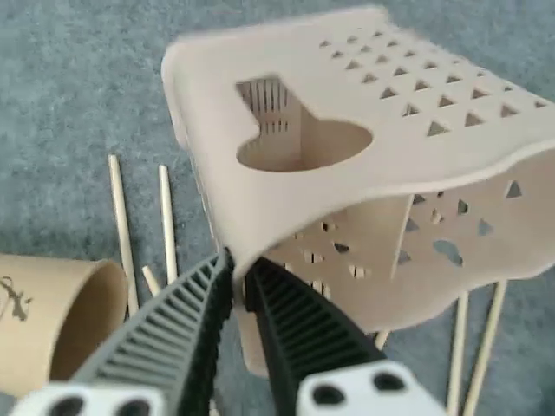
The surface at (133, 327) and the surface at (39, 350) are 9.6 cm apart.
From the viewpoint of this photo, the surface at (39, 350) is 16.2 cm away.
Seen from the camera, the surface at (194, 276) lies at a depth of 11.4 cm.
